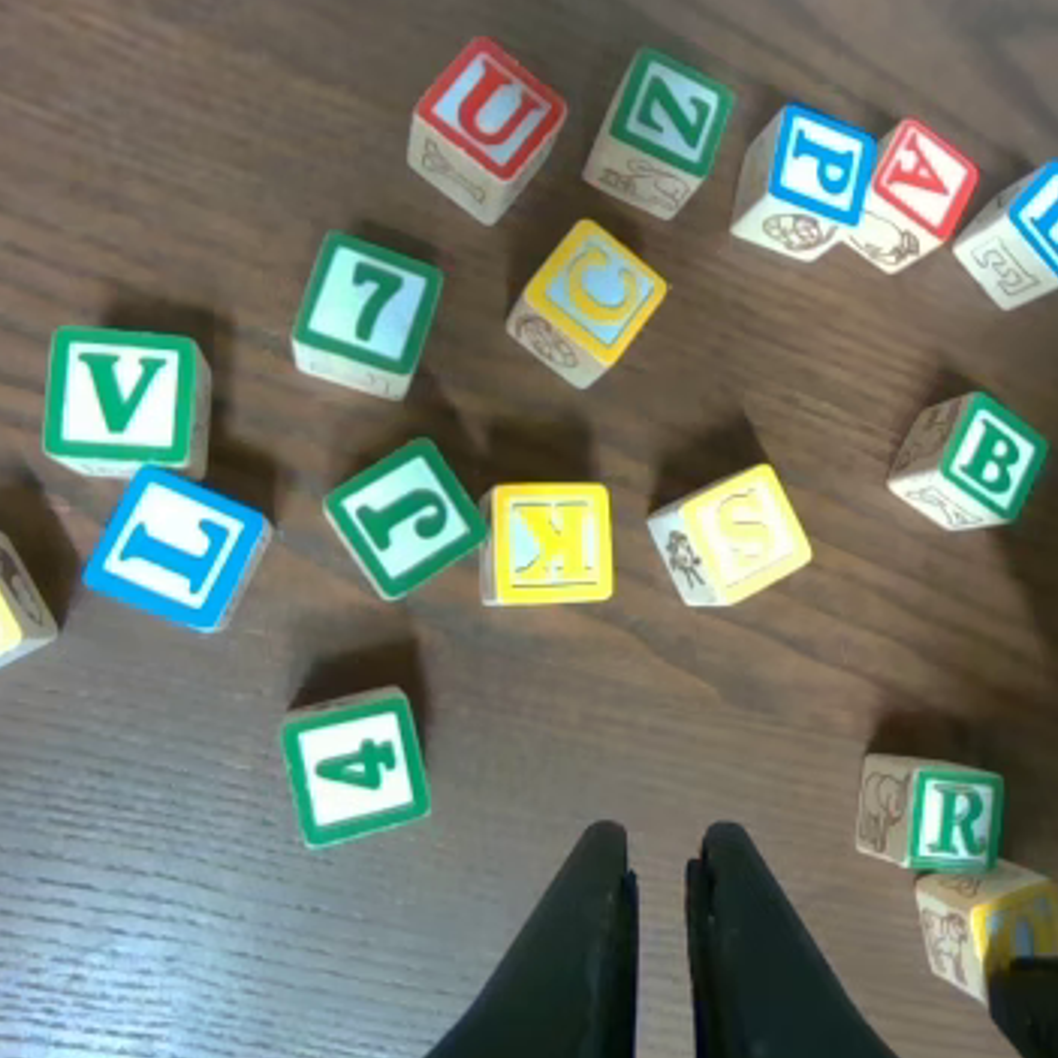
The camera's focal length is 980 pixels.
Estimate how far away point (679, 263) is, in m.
0.299
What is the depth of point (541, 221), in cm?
28.7
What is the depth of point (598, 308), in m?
0.258
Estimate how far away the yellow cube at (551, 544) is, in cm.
25.3
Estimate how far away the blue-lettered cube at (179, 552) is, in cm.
21.2
